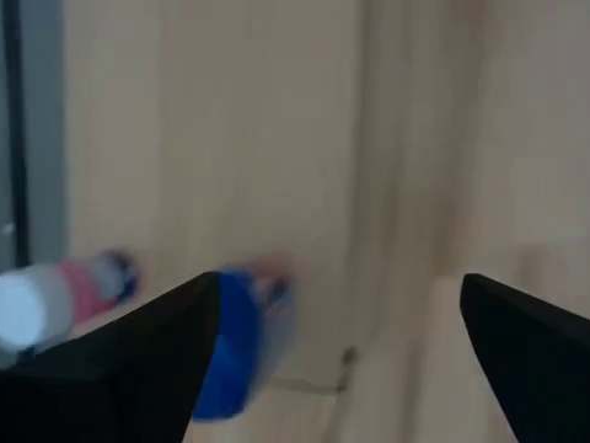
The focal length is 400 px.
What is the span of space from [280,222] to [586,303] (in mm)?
198

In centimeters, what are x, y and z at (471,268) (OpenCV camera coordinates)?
(11.6, 3.1, 25.5)

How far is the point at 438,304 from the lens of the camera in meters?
0.263

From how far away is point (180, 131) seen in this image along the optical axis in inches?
9.85

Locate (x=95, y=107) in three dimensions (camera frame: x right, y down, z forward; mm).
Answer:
(-129, -74, 263)

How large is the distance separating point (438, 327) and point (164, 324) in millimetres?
232

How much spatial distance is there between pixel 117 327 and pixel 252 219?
0.172m

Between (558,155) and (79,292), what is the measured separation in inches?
11.40

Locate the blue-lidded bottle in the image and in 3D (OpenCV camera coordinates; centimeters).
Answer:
(236,351), at (-2.3, 5.1, 15.9)

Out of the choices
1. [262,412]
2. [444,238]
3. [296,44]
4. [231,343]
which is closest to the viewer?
[231,343]

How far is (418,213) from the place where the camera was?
0.261m

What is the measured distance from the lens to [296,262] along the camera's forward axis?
23.9 cm

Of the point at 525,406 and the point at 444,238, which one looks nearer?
the point at 525,406

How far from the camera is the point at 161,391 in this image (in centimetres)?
7.3

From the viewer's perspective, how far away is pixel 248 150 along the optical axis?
24.0cm

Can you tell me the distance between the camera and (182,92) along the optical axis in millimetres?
248

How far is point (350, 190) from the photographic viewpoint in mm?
230

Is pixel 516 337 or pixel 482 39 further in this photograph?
pixel 482 39
